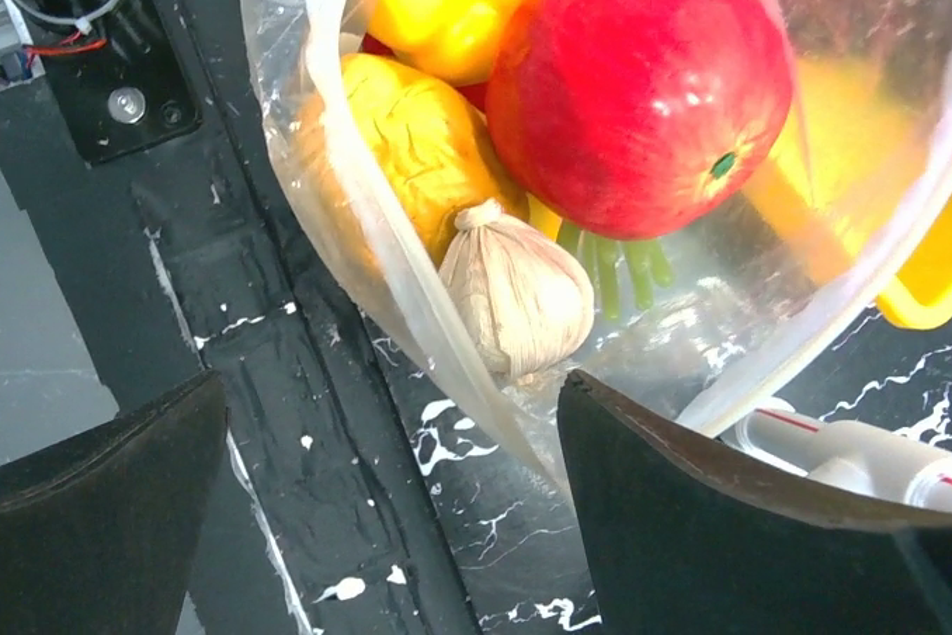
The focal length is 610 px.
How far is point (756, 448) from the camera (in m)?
0.336
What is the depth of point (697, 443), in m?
0.099
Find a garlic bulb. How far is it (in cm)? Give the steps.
Pixel: (518, 284)
Endpoints: (477, 205), (558, 362)
Size in the image = √((558 − 477)² + (362 − 205)²) = 177 px
True size ≈ 5.0 cm
Distance = focal length × true size ÷ size in the image = 610 × 5.0 ÷ 177 = 17.2 cm
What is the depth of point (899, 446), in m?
0.243
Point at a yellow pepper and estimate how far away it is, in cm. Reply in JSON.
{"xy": [448, 2], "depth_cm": 18.1}
